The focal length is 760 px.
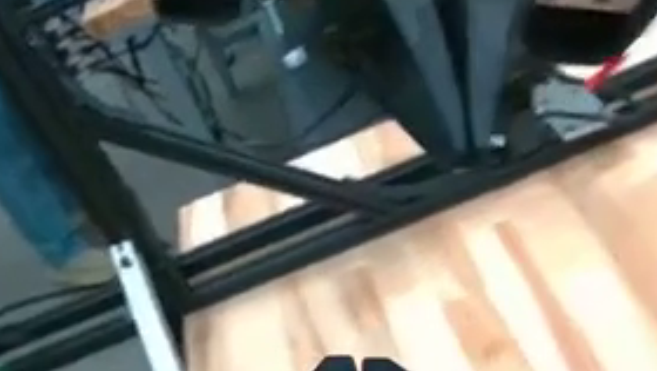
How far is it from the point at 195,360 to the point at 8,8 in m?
0.332

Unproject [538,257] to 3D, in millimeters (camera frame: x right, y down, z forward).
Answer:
(174, 60, 642)

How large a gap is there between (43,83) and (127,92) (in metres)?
1.250

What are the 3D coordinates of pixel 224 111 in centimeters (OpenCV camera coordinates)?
(-35.4, -24.4, 260.9)

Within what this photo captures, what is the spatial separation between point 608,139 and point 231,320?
387 millimetres

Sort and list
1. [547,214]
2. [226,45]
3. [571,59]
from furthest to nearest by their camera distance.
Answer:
[226,45] → [547,214] → [571,59]

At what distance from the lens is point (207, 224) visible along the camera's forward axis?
84.5 centimetres

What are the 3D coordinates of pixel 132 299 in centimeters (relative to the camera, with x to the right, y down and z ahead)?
(-17.4, 10.1, 66.7)

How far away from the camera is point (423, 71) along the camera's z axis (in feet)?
0.777

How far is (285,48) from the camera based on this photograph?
2647 millimetres

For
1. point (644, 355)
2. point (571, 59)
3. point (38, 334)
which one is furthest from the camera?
point (38, 334)

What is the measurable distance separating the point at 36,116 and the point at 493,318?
0.394 metres

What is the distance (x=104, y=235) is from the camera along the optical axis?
0.671m

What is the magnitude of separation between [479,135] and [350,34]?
0.061m

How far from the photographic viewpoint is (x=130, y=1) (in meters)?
1.600

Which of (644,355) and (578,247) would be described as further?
(578,247)

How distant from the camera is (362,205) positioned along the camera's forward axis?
71.8 cm

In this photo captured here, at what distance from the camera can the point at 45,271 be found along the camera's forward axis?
2.466 m

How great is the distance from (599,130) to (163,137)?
15.37 inches

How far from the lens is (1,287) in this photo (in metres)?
2.495

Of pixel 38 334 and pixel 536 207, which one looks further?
pixel 38 334

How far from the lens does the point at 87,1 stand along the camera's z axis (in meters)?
1.666

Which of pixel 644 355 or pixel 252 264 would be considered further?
pixel 252 264
